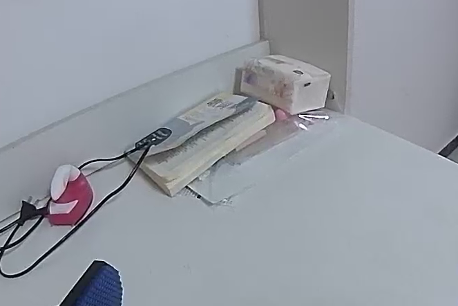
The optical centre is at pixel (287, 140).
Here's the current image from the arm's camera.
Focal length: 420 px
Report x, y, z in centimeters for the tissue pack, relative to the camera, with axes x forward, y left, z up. (66.7, 0.2, 10.8)
